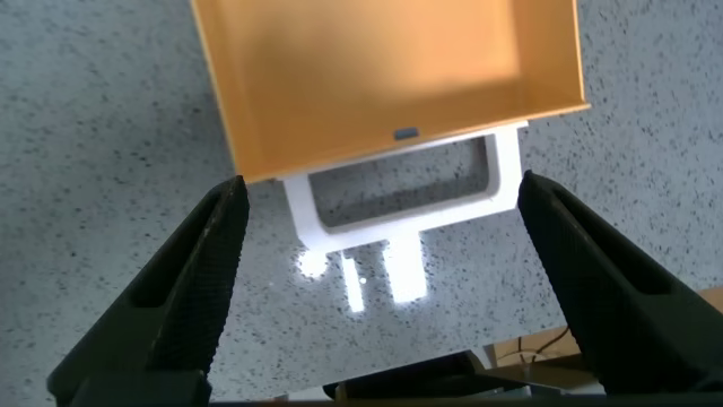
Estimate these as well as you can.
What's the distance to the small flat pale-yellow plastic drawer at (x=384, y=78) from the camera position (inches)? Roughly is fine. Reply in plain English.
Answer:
Along the camera's viewing axis, the small flat pale-yellow plastic drawer at (x=384, y=78) is 10 in out.
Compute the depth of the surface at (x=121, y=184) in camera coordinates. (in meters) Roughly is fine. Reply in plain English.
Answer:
Along the camera's viewing axis, the surface at (x=121, y=184) is 0.24 m out.
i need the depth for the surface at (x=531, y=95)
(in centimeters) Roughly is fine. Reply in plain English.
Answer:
In this image, the depth of the surface at (x=531, y=95) is roughly 24 cm.
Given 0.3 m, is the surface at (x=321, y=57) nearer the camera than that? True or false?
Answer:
true
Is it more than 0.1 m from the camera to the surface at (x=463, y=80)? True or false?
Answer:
true
